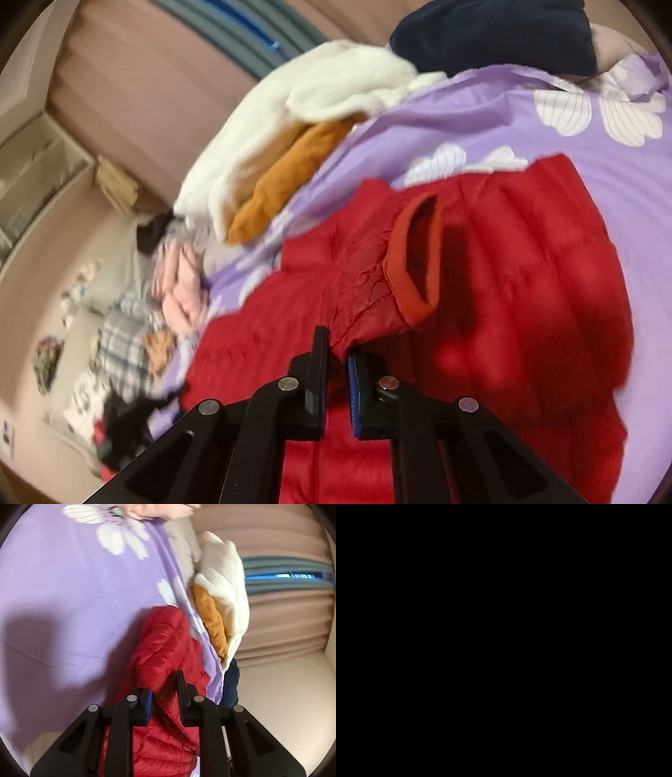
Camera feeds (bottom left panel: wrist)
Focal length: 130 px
1. the spot at pixel (x=155, y=687) vs the spot at pixel (x=110, y=641), which is further away
the spot at pixel (x=110, y=641)
2. How far does the sheet at (x=63, y=598) sit from the spot at pixel (x=263, y=623) in cm?
132.4 cm
3. What's farther from the viewpoint: the spot at pixel (x=263, y=623) or the spot at pixel (x=228, y=656)?
the spot at pixel (x=263, y=623)
4. The spot at pixel (x=147, y=591) or the sheet at (x=63, y=598): which one is nearer the camera?
the sheet at (x=63, y=598)
5. What depth does the camera see the spot at pixel (x=232, y=554) at in cm?
24.8 cm
